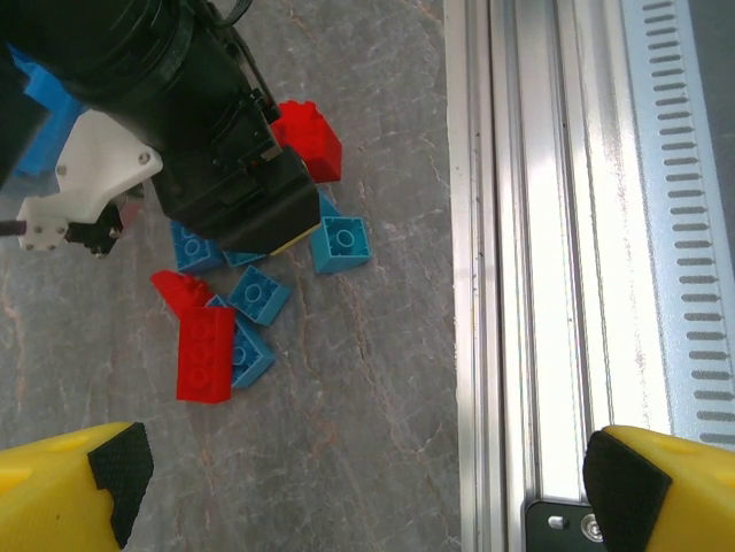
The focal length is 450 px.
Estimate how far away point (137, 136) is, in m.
0.20
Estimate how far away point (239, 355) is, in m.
0.32
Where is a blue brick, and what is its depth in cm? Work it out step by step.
Location: (340, 246)
Endpoints: (312, 248), (366, 238)
Apparent size = sqrt((366 - 312)^2 + (248 - 238)^2) = 55 px
True size ≈ 4.0 cm
Depth = focal length * true size / apparent size = 450 * 4.0 / 55 = 32.7 cm
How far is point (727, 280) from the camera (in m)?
0.26
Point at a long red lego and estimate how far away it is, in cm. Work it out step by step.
Location: (208, 327)
Endpoints: (203, 401), (208, 307)
Apparent size = sqrt((208 - 203)^2 + (401 - 307)^2) = 94 px
True size ≈ 6.3 cm
Depth = focal length * true size / apparent size = 450 * 6.3 / 94 = 30.2 cm
